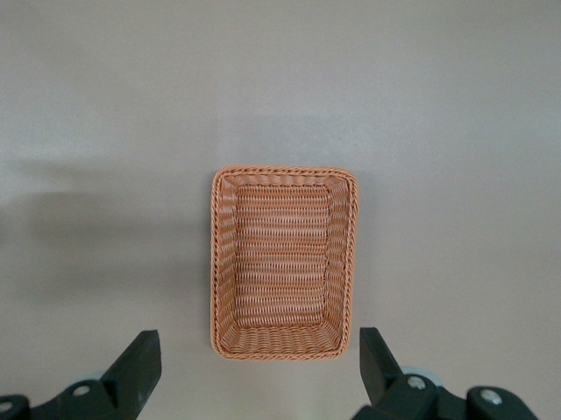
Question: Looking at this photo, what's the depth of pixel (496, 234), in centimeters? A rough figure will do. Reply in plain English.
Answer: The depth at pixel (496, 234) is 65 cm.

Question: Quick one: depth of pixel (338, 240), in centimeters? A rough figure will do. Reply in plain English.
Answer: From the lens, pixel (338, 240) is about 60 cm away.

Question: Please report the distance between the lens and pixel (387, 90). [centimeters] A rough figure will do. Reply in plain English.
Answer: Pixel (387, 90) is at a depth of 61 cm.

